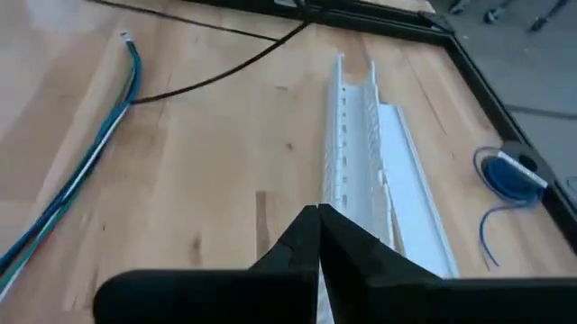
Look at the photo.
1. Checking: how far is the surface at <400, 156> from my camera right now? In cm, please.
35.4 cm
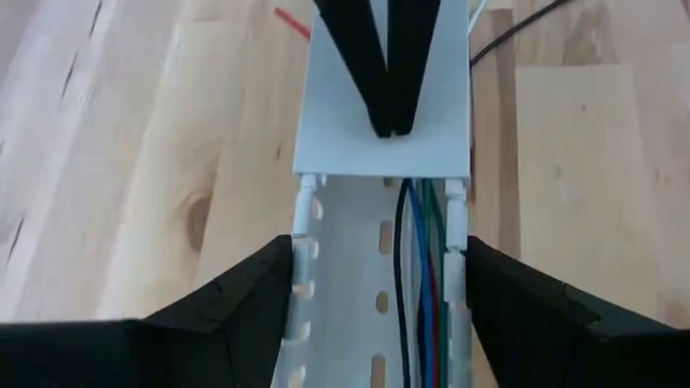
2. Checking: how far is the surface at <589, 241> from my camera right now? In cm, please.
13.7 cm
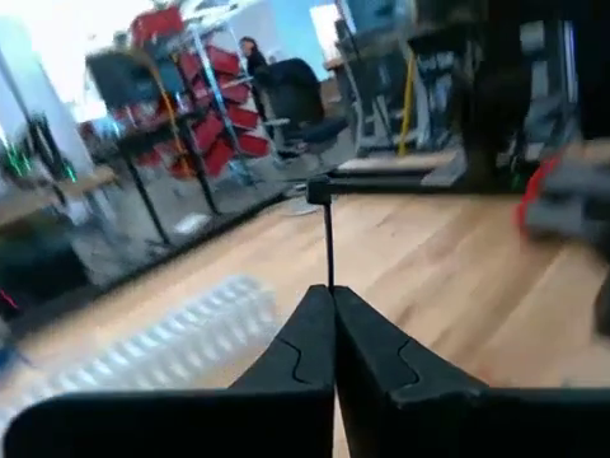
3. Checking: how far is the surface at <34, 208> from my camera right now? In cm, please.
229.7 cm
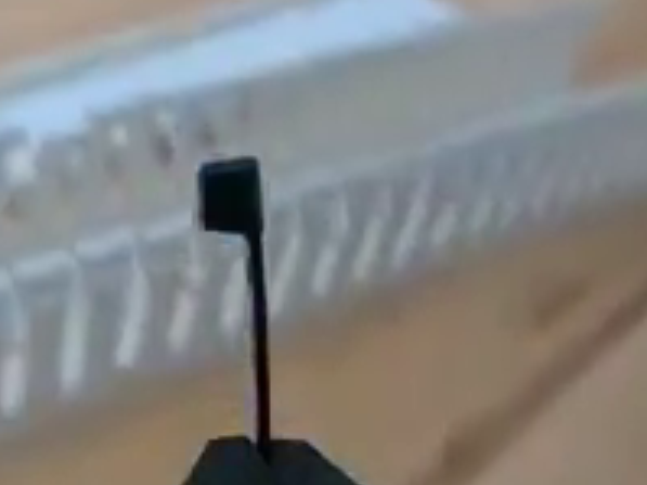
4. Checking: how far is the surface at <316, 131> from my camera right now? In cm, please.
32.2 cm
